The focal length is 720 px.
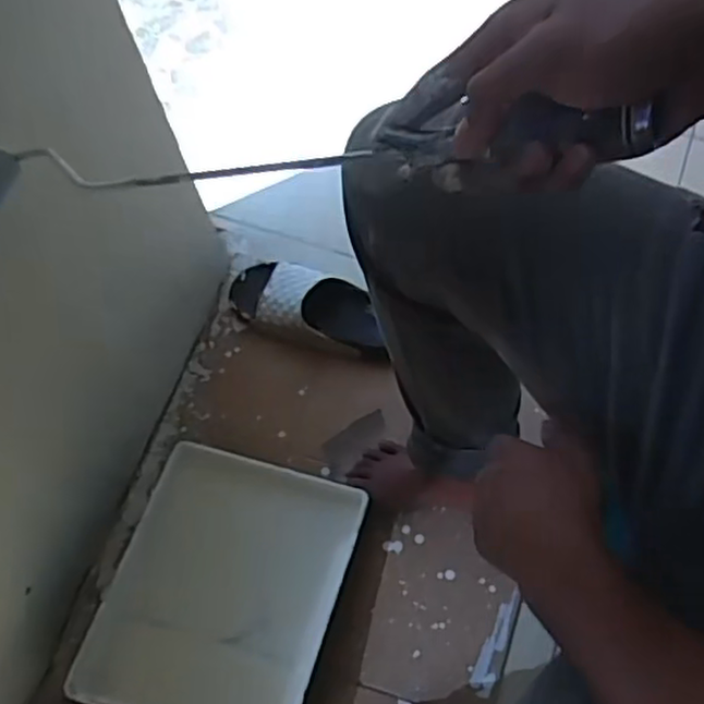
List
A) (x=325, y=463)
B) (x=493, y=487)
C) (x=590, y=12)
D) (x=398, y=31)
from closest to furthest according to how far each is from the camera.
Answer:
(x=590, y=12) < (x=493, y=487) < (x=325, y=463) < (x=398, y=31)

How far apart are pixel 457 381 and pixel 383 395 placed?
1.031 ft

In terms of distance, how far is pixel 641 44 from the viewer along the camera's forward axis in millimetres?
330

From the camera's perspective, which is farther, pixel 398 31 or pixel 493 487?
pixel 398 31

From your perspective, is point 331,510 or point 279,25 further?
point 279,25

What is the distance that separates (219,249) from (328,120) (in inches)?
18.41

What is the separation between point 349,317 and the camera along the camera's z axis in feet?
3.574

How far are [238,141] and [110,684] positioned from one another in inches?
39.40

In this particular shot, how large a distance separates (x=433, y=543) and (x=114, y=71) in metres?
0.667

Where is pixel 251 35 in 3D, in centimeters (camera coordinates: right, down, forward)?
(-18.3, -59.1, 155.3)

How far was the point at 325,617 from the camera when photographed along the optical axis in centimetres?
90.3

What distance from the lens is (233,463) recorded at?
38.63 inches

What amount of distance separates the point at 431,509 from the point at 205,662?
35.5 centimetres

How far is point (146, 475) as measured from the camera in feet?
3.420

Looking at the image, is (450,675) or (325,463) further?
(325,463)

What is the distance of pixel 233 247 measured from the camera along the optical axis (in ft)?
3.910

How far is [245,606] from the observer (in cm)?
92.7

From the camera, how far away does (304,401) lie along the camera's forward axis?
1.069 m

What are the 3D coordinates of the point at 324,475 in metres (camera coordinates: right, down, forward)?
(-0.037, 0.181, 1.018)

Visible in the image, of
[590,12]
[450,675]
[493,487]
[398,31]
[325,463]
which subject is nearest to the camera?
[590,12]

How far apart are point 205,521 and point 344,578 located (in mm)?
202

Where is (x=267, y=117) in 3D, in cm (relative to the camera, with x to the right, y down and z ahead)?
(-14.9, -42.5, 148.3)

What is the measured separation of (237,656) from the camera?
892 mm
